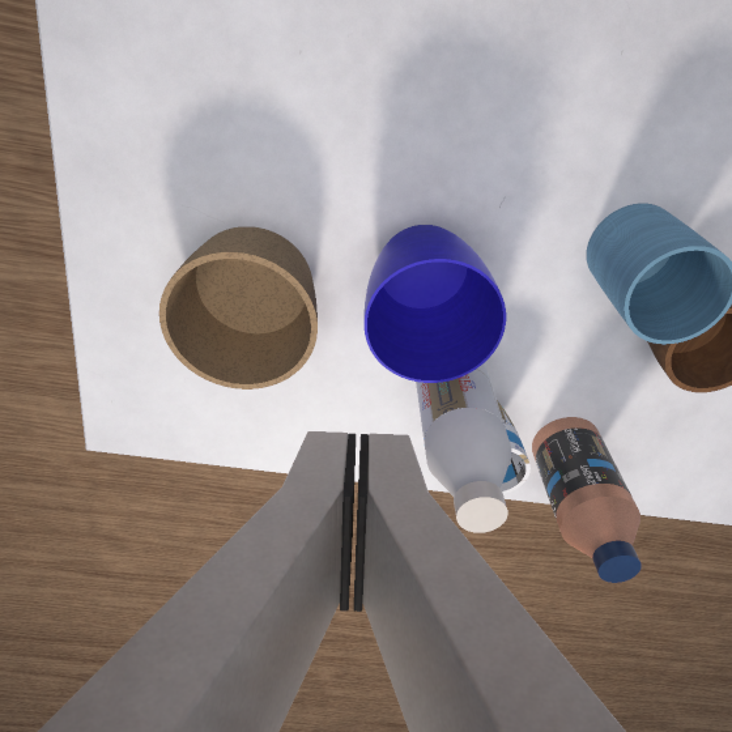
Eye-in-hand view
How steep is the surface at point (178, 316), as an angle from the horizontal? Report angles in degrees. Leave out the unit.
85
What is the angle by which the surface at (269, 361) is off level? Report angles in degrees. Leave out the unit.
84
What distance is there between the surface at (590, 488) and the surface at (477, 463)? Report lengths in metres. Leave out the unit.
0.14
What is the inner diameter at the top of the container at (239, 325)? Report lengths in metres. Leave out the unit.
0.10
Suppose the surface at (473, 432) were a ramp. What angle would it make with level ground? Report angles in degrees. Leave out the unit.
66
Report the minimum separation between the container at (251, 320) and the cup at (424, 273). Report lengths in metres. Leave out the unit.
0.03
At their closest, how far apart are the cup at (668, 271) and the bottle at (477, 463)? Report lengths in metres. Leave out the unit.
0.10
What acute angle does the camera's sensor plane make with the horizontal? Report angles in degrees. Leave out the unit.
34
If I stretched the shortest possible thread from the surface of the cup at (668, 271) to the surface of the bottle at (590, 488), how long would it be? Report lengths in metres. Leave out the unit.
0.12
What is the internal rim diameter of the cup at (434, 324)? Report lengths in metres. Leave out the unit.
0.08
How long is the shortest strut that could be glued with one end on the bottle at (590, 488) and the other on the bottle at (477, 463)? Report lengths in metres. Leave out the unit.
0.09
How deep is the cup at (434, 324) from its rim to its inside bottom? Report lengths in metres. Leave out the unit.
0.08
